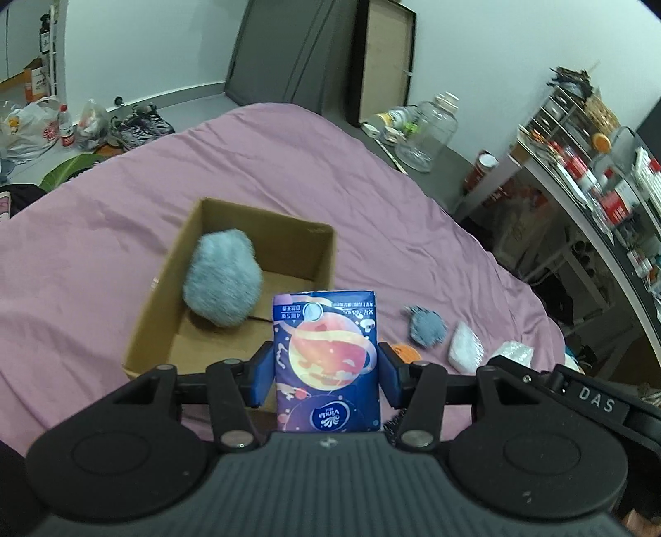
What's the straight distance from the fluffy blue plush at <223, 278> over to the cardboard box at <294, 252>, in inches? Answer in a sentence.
The estimated distance from the cardboard box at <294, 252> to the fluffy blue plush at <223, 278> is 3.9 in.
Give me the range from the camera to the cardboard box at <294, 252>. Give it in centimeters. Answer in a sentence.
Measured from the camera, the cardboard box at <294, 252> is 34.4 cm away.
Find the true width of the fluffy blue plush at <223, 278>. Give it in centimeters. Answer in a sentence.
The real width of the fluffy blue plush at <223, 278> is roughly 7.2 cm.
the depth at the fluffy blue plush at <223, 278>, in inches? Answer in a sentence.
The fluffy blue plush at <223, 278> sits 10.5 in from the camera.
